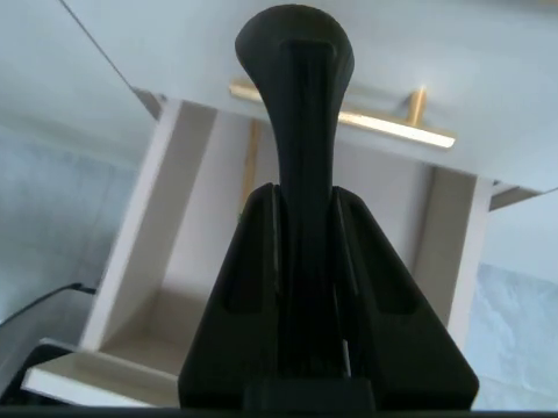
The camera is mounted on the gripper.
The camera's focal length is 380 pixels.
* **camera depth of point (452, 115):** 11.0 inches
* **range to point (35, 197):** 38.8 inches
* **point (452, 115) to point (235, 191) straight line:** 12.5 inches
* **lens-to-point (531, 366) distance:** 35.2 inches
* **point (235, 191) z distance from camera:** 20.9 inches
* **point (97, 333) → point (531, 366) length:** 38.0 inches
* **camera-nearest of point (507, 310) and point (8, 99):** point (8, 99)
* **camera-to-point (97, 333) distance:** 15.0 inches
